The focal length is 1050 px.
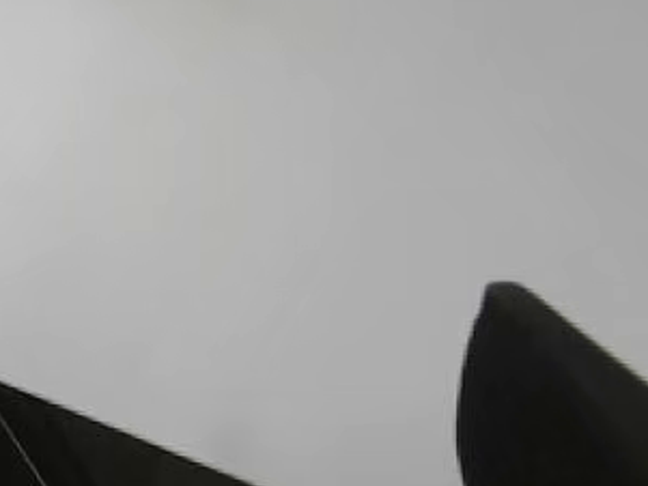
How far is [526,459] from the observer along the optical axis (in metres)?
0.108

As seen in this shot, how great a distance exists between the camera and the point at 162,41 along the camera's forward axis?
11.78 inches

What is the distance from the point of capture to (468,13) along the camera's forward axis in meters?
0.310

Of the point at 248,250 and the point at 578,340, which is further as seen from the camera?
the point at 248,250

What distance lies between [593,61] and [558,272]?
62mm

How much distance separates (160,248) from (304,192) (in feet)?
0.144

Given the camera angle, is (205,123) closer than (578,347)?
No

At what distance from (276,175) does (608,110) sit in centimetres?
9.7

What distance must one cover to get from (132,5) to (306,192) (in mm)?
74

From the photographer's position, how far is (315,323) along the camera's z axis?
0.973ft

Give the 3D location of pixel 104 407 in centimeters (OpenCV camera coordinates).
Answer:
(-6.0, 4.5, 28.8)

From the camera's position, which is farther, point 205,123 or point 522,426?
point 205,123

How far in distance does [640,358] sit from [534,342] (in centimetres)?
20.9

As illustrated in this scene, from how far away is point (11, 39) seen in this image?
11.58 inches

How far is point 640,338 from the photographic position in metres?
0.306

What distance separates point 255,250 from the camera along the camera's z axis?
297 mm

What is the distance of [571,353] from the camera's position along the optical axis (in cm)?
10.6

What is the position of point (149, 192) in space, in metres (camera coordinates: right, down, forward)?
(-0.049, -0.014, 0.295)

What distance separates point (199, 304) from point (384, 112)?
0.076 m

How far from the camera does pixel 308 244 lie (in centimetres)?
29.9

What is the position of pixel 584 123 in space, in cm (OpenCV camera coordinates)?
(7.4, -3.5, 31.1)
